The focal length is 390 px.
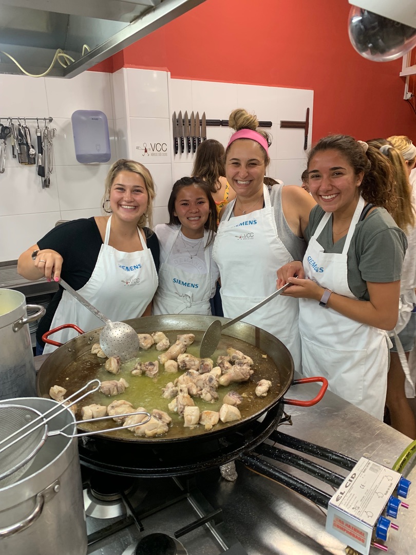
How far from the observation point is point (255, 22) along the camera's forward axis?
161 inches

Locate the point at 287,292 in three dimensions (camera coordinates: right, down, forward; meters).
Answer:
(0.33, 0.06, 1.62)

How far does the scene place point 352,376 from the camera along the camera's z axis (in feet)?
5.44

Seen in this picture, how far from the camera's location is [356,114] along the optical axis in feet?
16.6

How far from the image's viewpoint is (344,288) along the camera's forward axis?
1.60 m

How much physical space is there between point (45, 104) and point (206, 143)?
53.1 inches

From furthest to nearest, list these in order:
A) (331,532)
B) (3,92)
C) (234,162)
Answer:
(3,92) > (234,162) > (331,532)

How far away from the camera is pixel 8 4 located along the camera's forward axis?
1053mm

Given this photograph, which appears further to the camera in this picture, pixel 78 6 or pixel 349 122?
pixel 349 122

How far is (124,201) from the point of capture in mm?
1903

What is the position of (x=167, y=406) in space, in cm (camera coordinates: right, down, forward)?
(-12, 39, 119)

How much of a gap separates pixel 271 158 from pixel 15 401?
407 centimetres

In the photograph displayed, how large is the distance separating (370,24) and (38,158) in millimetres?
2929

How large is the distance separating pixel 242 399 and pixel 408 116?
5.66 meters

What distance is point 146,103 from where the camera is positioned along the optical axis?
3.38 metres

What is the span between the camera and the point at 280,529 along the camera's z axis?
0.89m

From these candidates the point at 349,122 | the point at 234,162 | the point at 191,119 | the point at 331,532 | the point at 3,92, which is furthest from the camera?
the point at 349,122

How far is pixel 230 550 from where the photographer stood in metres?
0.79

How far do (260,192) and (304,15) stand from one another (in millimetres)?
3549

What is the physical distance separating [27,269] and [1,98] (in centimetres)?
200

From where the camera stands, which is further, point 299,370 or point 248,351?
point 299,370

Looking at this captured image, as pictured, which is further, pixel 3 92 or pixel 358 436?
pixel 3 92

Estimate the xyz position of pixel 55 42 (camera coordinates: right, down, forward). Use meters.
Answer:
(-0.54, -0.83, 1.39)
